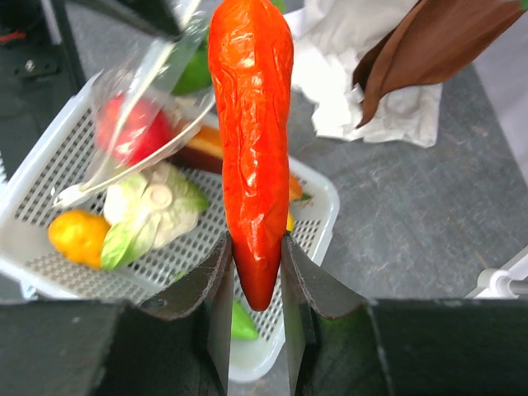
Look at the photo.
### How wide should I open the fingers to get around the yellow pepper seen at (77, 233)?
roughly 6.6 cm

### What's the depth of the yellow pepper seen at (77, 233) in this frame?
roughly 38.1 cm

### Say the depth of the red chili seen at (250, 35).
roughly 14.4 cm

